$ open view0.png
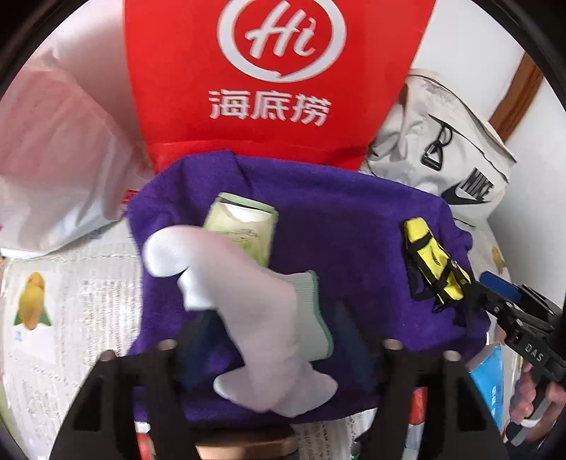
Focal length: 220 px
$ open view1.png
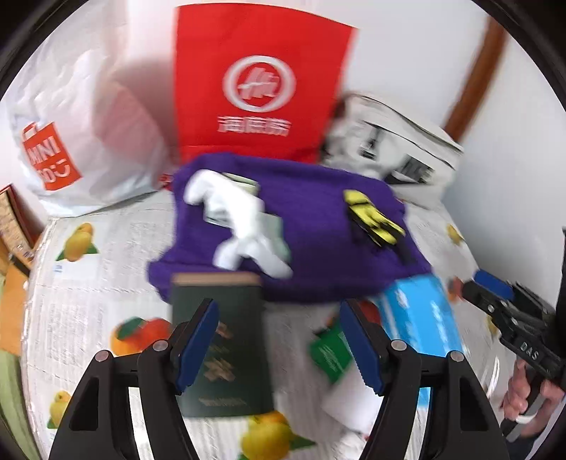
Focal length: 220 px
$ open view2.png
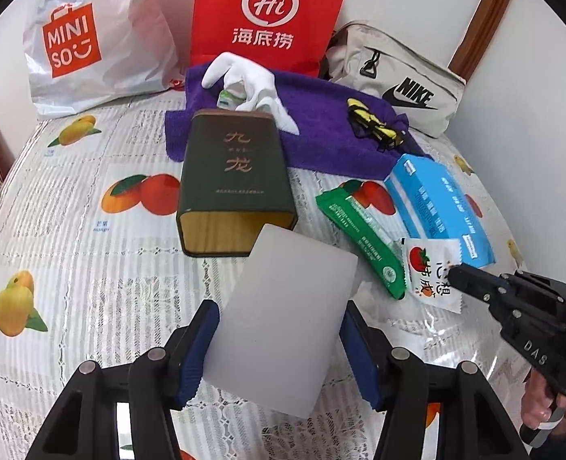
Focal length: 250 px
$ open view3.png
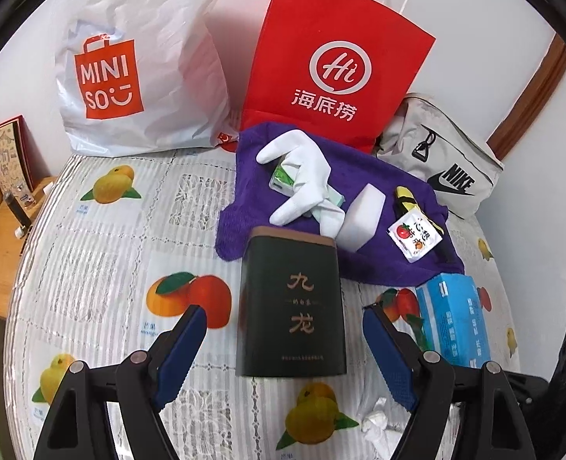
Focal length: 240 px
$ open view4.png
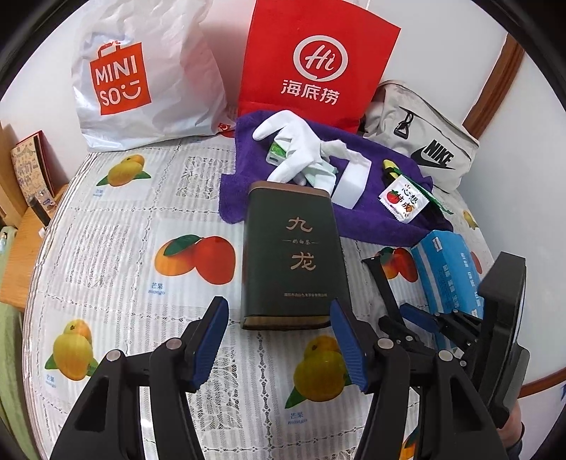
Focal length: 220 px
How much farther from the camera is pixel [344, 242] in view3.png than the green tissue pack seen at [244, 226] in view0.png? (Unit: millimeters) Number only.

112

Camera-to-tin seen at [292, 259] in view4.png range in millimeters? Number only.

155

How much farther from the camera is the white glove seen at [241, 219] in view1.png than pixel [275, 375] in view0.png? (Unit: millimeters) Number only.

105

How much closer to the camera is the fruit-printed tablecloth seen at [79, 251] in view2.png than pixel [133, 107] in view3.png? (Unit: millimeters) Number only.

35

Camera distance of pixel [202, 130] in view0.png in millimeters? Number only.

159

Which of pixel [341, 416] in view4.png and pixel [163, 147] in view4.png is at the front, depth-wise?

pixel [341, 416] in view4.png

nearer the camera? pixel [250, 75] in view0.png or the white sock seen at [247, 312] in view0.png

white sock seen at [247, 312] in view0.png

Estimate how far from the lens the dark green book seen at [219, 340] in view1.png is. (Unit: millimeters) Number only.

148

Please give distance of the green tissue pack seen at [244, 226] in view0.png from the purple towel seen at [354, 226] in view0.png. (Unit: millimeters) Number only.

118

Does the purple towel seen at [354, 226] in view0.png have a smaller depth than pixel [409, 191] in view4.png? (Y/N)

Y

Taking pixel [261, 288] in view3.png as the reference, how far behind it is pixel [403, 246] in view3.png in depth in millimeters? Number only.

145

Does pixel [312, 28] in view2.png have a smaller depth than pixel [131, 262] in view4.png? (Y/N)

N

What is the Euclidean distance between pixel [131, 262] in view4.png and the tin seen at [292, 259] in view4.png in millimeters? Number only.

161

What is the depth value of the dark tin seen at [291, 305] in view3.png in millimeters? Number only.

166

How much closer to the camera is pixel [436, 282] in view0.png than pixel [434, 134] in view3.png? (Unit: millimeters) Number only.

181

